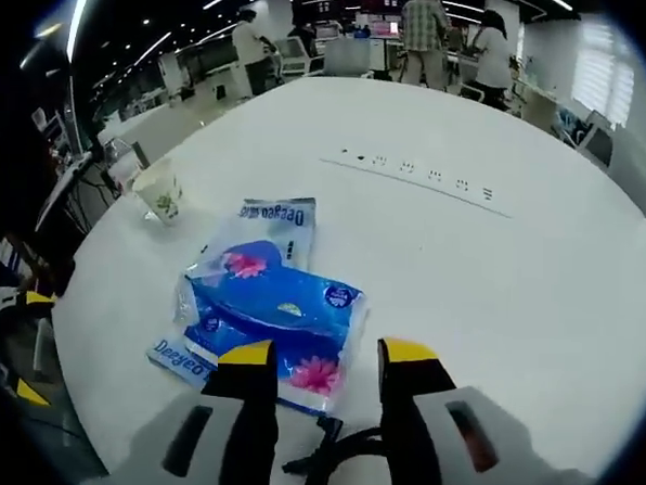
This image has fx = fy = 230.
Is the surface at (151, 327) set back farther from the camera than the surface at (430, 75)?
No.
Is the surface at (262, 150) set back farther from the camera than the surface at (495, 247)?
Yes.
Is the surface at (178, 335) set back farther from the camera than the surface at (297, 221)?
No.
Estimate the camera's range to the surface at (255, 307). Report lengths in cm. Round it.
15
